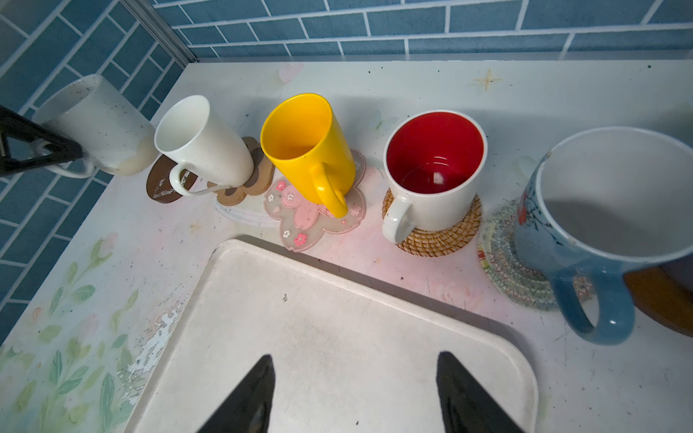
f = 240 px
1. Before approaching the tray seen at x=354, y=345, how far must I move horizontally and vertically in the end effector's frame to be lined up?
The in-plane displacement from the gripper axis to the tray seen at x=354, y=345 amounts to 0.4 cm to the right and 13.0 cm down.
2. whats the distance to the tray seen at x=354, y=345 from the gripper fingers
roughly 17.2 cm
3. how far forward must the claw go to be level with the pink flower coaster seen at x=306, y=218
23.5 cm forward.
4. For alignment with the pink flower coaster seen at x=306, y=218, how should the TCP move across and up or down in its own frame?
Move the gripper 6.0 cm to the left and 5.3 cm down.
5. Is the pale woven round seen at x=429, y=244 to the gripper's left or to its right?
Right, no doubt.
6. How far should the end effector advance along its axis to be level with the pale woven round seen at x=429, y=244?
About 16.9 cm.
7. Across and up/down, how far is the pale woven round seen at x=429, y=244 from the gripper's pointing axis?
To line the gripper up with the pale woven round seen at x=429, y=244 in its own frame, it should move 8.6 cm to the right and 5.0 cm down.
